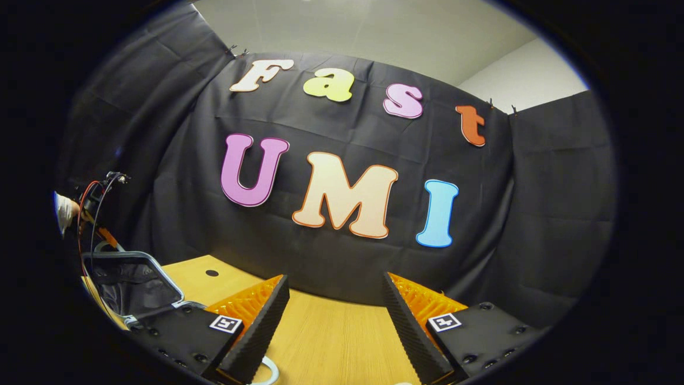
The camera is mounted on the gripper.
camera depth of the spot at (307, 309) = 58.2 centimetres
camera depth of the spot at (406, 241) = 71.6 centimetres
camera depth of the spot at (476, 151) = 79.7 centimetres
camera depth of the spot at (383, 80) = 86.3 centimetres
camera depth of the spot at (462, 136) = 81.1 centimetres
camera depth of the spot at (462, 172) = 77.9 centimetres
